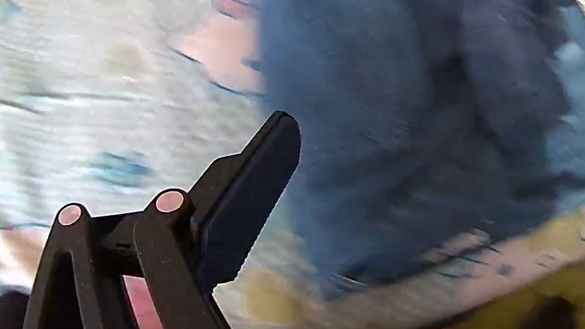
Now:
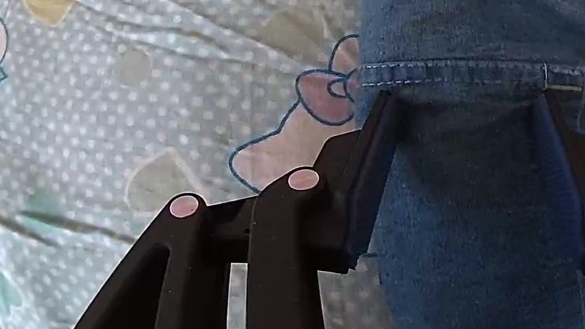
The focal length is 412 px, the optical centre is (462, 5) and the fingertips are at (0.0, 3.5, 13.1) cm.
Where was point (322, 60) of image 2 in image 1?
out of view
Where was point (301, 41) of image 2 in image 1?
out of view
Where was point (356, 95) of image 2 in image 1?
[255, 2]
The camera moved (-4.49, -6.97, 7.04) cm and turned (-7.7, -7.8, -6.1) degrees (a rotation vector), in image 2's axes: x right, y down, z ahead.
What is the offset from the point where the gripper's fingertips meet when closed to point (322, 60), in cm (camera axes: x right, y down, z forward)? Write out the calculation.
Match in image 1: out of view, so can't triangulate
Estimated depth ~ 13.9 cm
Right of the camera ~ -5.0 cm
Down from the camera ~ 1.9 cm
From the fingertips = (right, down, depth) - fingertips = (-5.0, 1.9, 13.9) - (0.0, 3.5, 13.1) = (-5.0, -1.6, 0.8) cm
Would the fingertips close on that exact spot? maybe
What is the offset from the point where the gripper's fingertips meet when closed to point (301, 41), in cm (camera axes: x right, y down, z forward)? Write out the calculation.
Match in image 1: out of view, so can't triangulate
Estimated depth ~ 14.0 cm
Right of the camera ~ -5.8 cm
Down from the camera ~ 1.3 cm
From the fingertips = (right, down, depth) - fingertips = (-5.8, 1.3, 14.0) - (0.0, 3.5, 13.1) = (-5.8, -2.2, 0.9) cm
Would the fingertips close on that exact spot? no
